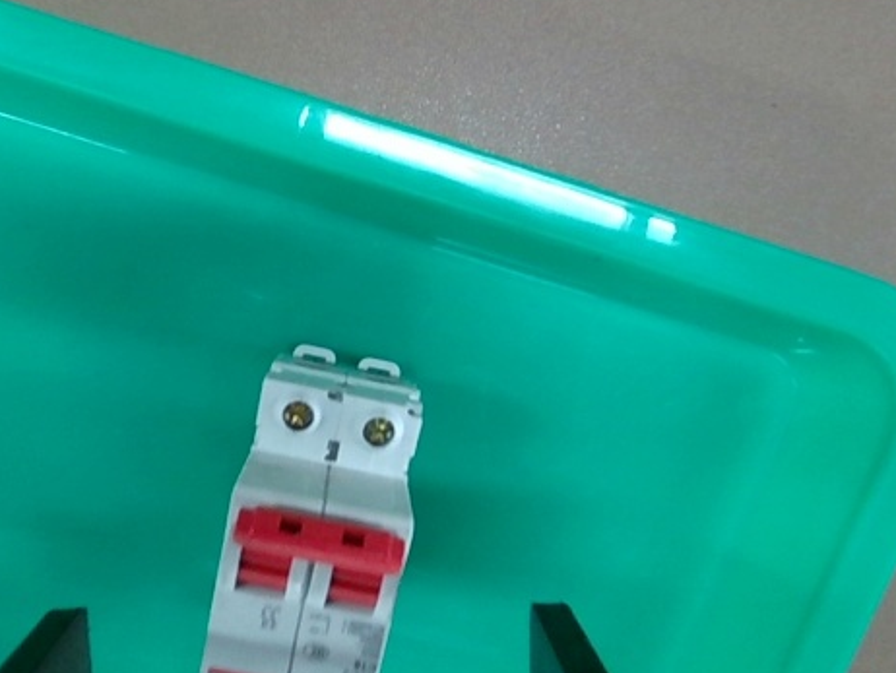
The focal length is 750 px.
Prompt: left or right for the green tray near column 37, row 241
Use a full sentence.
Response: The side of the gripper that the green tray is on is the left.

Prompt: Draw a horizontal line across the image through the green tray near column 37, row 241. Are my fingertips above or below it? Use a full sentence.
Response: The fingertips appear below the green tray near column 37, row 241 in the image.

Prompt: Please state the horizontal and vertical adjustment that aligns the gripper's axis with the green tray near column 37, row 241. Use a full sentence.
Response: The sideways and vertical offset from the gripper's axis to the green tray near column 37, row 241 is 7.3cm left and 8.3cm up.

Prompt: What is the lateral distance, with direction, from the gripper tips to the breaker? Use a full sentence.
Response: To be in line with the breaker, the fingertips should slide 0.3cm right.

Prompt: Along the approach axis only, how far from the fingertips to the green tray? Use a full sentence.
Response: Along where the gripper points, the separation between its tips and the green tray is 4.2cm.

